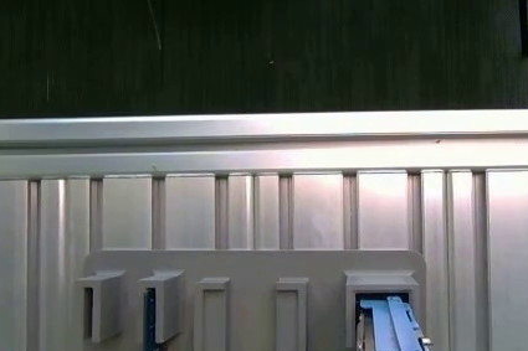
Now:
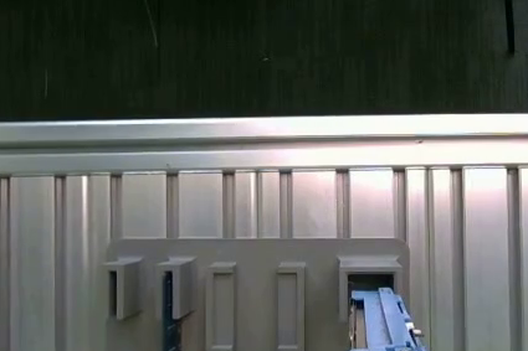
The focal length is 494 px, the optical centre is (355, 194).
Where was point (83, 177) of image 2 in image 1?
[60, 182]
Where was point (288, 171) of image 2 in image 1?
[289, 175]
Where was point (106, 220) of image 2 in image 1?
[84, 229]
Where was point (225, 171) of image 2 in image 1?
[218, 175]
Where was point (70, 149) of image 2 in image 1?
[45, 150]
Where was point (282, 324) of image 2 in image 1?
[281, 348]
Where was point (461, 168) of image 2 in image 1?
[484, 170]
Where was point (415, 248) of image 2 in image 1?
[432, 262]
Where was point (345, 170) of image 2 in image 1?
[353, 173]
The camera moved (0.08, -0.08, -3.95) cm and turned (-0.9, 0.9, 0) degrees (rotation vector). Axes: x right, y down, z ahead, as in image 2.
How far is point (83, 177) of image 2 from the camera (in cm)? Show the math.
Match in image 1: (60, 182)
Lens distortion: small
Without the rotation = (60, 182) rotated by (0.9, -0.9, 0) degrees = (49, 174)
Shift in x = 49 - 83 = -34 px
Pixels from centre = 49 - 355 = -306 px
Depth = (focal length · move right - pixels from centre · move ahead) / shift = (494 · 0.08 - (-306) · (-3.95)) / (-34) = (39.52 - 1208.7) / (-34) = -1169.18 / (-34) = 34.4 cm
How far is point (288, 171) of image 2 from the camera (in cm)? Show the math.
Match in image 1: (289, 175)
Lens distortion: small
Without the rotation = (289, 175) rotated by (0.9, -0.9, 0) degrees = (281, 167)
Shift in x = 281 - 288 = -7 px, too small to triangulate
Depth by eye ≈ 34.2 cm
